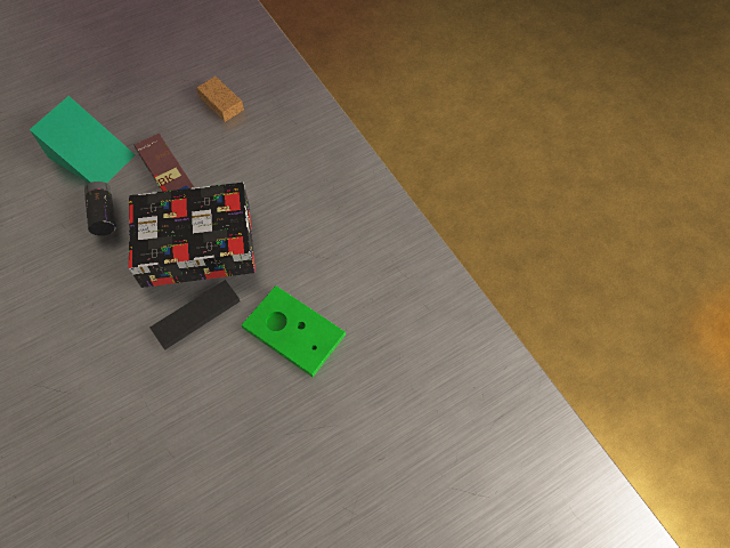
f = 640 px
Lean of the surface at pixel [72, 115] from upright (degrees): 59
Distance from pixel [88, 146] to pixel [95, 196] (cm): 7.1
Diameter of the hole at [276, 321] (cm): 2.0
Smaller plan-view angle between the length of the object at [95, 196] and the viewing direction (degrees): 18
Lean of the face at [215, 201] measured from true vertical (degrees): 90
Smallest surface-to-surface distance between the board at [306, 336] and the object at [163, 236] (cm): 2.7
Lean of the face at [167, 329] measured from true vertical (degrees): 90
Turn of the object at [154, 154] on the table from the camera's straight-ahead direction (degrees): 36
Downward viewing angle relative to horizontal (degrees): 63
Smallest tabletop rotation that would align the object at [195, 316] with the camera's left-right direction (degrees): 38
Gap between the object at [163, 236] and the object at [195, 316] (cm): 0.7
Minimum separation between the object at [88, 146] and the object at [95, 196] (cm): 0.9
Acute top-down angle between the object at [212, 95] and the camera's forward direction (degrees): 45
